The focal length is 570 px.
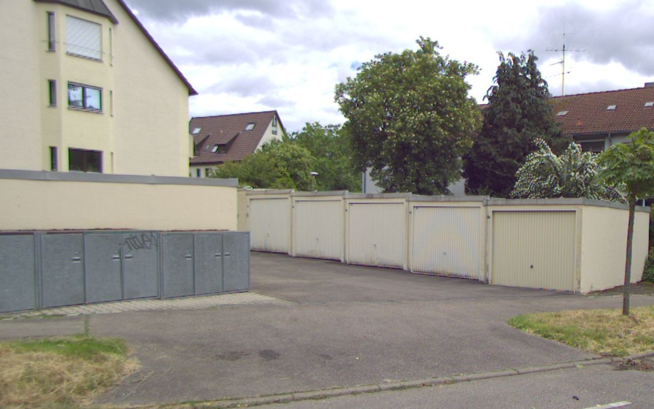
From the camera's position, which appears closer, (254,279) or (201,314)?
(201,314)

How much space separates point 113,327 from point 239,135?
212ft

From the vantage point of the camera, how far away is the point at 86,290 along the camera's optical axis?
35.1 ft

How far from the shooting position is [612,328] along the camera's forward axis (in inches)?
344

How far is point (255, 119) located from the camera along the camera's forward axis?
7305 cm

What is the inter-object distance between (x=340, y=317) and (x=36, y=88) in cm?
2193

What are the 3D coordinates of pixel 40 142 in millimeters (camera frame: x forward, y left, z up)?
(26801, 11915, 2445)

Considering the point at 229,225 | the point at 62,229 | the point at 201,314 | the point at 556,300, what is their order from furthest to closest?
the point at 229,225
the point at 556,300
the point at 62,229
the point at 201,314

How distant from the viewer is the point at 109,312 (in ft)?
31.7

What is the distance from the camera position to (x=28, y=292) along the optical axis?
10.1 metres

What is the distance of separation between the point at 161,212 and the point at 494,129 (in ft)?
61.8

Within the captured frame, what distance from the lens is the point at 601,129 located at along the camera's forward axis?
2947cm

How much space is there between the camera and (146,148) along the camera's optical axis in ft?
99.5

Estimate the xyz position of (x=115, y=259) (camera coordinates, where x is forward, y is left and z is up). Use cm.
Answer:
(1105, 375, -97)

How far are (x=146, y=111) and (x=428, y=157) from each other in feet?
46.9

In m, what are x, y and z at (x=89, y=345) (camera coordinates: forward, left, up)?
(7.04, 2.70, -1.57)

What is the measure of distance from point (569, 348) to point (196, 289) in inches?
292

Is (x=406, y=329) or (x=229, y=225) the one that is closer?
(x=406, y=329)

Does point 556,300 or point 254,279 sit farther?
point 254,279

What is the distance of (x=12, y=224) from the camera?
10778 mm

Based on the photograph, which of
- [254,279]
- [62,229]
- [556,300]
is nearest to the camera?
[62,229]

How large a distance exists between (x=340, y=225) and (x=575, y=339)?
43.1ft

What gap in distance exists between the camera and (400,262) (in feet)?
62.1
